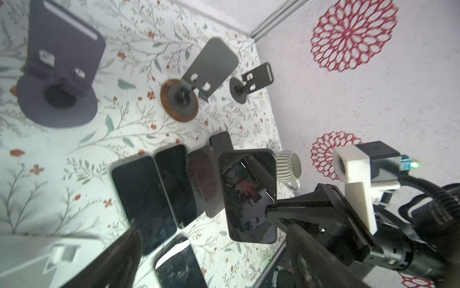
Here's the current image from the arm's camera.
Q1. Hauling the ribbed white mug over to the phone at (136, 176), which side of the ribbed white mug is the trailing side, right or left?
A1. right

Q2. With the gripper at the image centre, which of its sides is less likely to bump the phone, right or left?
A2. right

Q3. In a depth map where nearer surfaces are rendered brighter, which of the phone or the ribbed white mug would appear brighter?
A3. the phone

